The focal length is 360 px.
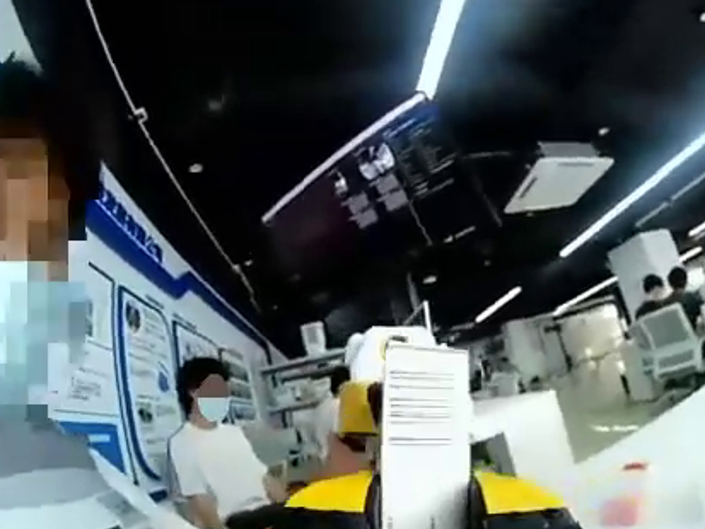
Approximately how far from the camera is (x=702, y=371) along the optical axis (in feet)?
4.978

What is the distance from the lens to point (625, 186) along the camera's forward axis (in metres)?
3.448

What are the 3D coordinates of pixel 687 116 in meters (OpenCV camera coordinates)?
(3.210, -1.722, 2.266)

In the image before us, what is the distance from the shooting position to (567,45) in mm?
1902

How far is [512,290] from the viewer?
4.872m

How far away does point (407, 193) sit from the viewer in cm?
82.3

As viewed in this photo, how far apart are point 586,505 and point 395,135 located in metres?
0.806

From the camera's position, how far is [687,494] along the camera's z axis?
202 mm

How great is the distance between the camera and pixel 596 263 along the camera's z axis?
178.37 inches

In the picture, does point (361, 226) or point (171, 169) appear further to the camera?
point (171, 169)

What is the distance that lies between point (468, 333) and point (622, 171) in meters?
3.144

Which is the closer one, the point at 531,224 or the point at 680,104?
the point at 680,104

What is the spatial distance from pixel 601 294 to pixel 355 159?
5081mm

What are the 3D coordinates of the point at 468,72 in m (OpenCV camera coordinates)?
(0.738, -1.392, 2.217)

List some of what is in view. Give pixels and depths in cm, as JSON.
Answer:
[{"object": "tall narrow medicine box", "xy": [425, 497], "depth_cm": 9.0}]

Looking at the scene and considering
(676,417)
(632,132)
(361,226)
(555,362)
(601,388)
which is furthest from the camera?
(555,362)

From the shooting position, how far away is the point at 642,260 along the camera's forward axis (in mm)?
3979

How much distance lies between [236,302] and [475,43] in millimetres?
3501
